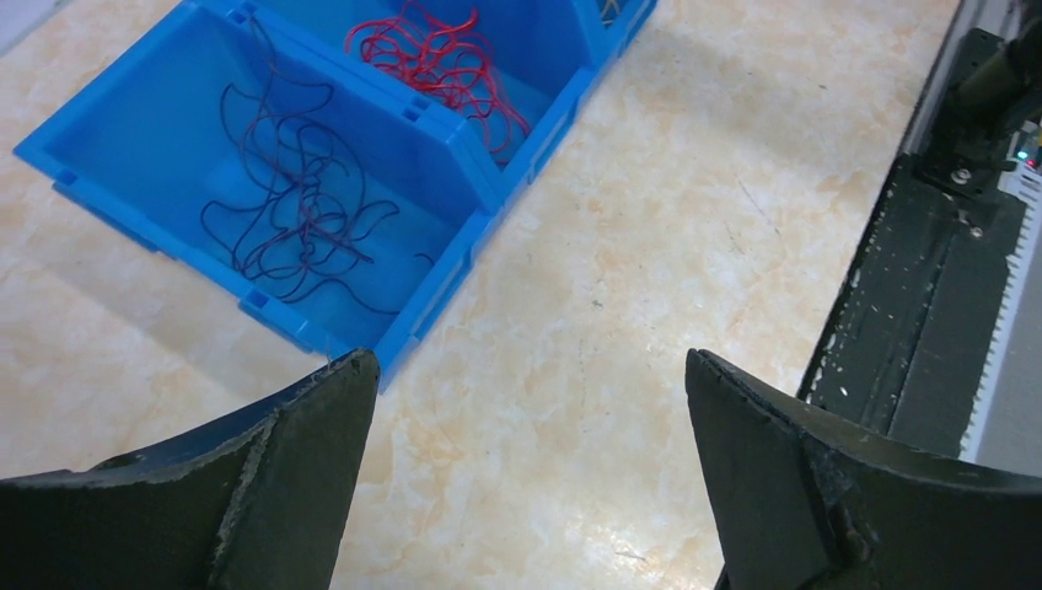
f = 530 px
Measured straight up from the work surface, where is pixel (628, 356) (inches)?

It's 0.0 inches up.

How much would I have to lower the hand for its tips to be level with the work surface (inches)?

The drop is 9.6 inches.

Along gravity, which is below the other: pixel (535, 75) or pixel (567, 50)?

Pixel (535, 75) is lower.

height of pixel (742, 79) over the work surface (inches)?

Its height is 0.0 inches.

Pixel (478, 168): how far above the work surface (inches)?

Its height is 3.4 inches.

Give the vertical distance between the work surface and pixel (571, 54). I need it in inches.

Its height is 2.3 inches.

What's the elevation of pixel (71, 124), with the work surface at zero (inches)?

It's 4.4 inches up.

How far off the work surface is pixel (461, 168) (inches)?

It's 3.8 inches up.

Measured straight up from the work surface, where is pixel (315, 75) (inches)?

It's 4.2 inches up.

